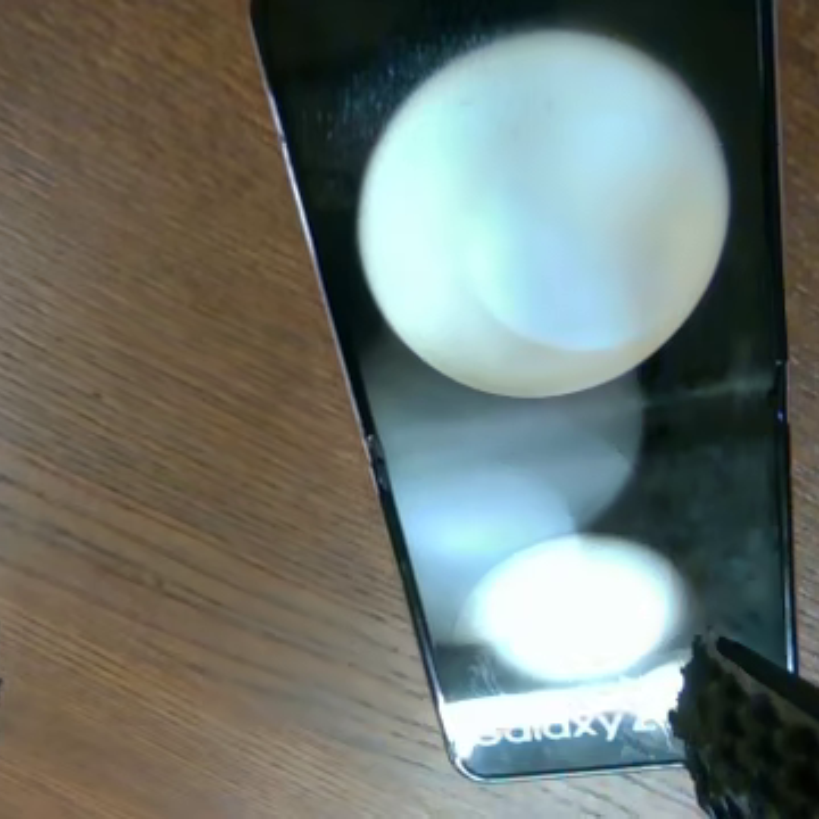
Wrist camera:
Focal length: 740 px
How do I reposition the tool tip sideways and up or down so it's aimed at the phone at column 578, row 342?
Translate 39mm to the right and 28mm up.

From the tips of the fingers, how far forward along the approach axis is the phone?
Looks like 46mm.

